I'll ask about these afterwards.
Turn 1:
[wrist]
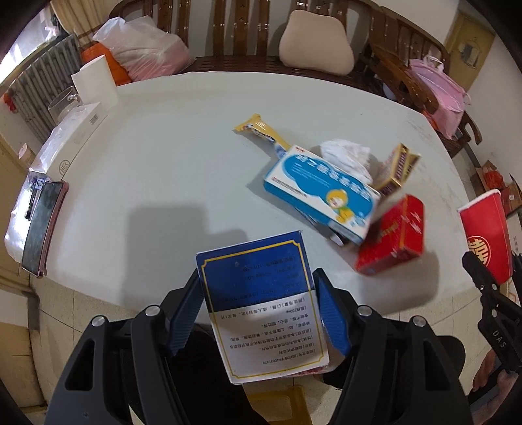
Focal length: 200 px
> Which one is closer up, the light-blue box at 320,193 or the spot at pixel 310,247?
the light-blue box at 320,193
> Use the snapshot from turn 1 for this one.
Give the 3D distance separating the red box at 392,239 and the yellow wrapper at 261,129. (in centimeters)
19.5 centimeters
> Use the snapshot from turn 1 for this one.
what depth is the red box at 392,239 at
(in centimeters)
14.2 centimeters
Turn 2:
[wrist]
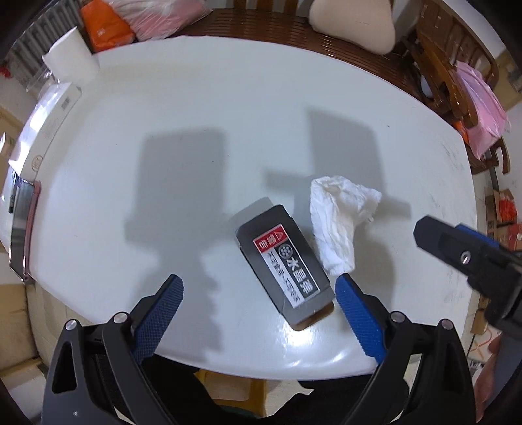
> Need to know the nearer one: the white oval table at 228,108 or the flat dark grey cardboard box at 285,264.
the flat dark grey cardboard box
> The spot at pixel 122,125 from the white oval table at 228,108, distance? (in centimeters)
14.3 centimeters
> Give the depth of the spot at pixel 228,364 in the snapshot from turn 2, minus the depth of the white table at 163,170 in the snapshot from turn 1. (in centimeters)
-7.1 centimeters
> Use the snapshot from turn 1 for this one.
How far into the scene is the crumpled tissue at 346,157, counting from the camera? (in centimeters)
20.2 centimeters
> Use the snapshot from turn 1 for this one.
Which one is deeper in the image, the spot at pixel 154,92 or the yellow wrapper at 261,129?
the spot at pixel 154,92
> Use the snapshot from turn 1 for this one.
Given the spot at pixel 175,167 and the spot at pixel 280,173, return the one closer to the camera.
the spot at pixel 280,173
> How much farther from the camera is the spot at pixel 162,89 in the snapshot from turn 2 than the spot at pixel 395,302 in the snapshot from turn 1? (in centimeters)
2.8 centimeters
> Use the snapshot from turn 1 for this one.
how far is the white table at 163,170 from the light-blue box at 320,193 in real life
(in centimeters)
19.3 centimeters
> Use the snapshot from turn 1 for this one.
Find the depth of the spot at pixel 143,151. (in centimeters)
24.7 centimeters
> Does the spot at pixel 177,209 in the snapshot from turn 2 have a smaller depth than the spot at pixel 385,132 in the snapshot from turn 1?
yes
